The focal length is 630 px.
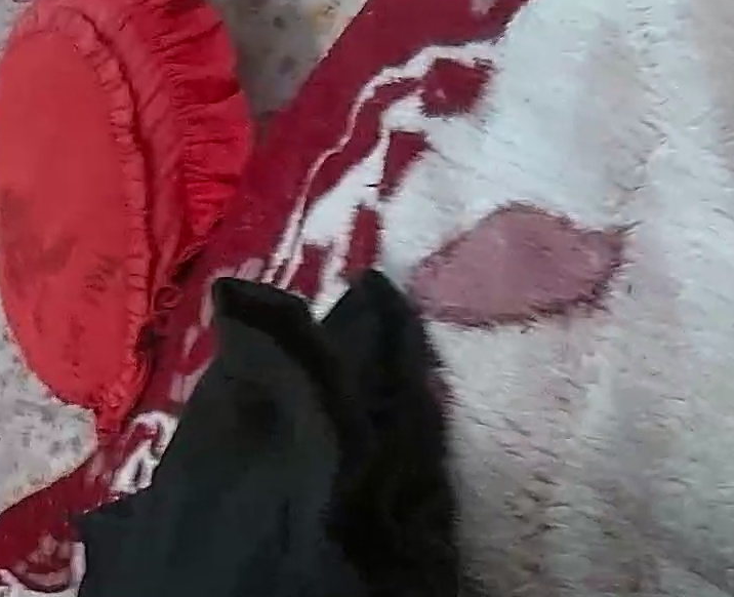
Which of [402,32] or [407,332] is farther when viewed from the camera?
[402,32]

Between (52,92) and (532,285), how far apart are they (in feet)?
1.372

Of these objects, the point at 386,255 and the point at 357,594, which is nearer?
the point at 357,594

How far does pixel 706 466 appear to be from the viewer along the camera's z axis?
0.302 ft

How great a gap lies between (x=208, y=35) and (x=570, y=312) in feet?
1.168

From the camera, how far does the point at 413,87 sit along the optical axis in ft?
0.615

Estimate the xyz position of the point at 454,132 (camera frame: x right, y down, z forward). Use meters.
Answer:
(0.024, -0.046, 0.167)

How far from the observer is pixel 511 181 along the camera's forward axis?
0.147 meters

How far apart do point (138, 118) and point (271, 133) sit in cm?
13.1

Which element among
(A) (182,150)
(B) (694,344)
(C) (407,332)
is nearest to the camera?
(B) (694,344)

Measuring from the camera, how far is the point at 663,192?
109 millimetres

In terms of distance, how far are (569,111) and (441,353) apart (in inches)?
2.52

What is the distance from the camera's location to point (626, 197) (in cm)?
11.8

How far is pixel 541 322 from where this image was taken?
0.129 m

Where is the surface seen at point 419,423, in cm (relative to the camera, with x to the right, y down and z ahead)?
(1.2, 2.8, 14.2)

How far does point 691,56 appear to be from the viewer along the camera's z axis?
103 mm

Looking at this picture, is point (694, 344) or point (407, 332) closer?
point (694, 344)

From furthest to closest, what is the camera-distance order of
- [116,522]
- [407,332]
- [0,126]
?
1. [0,126]
2. [116,522]
3. [407,332]

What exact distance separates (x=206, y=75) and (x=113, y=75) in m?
0.067

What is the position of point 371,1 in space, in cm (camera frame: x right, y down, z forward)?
(0.4, -13.1, 25.4)

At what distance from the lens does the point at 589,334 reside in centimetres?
11.9

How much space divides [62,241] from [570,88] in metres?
0.402

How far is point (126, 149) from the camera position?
0.391 metres
